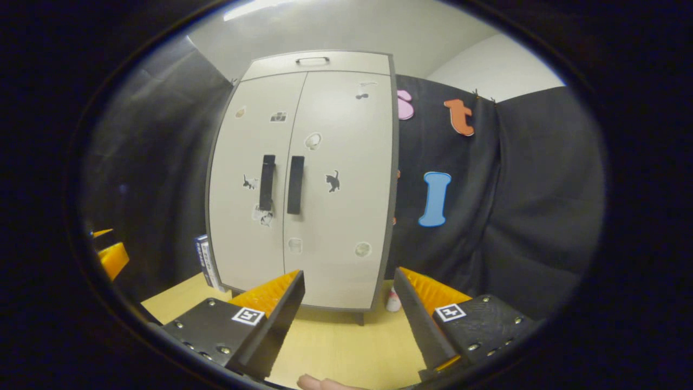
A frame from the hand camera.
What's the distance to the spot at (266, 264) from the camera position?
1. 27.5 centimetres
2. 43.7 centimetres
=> 2. 43.7 centimetres
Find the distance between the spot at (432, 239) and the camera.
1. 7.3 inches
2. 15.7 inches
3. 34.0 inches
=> 3. 34.0 inches
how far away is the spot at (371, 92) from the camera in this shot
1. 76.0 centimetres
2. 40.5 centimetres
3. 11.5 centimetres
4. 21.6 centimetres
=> 2. 40.5 centimetres
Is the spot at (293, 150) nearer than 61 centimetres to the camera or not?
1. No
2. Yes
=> 2. Yes
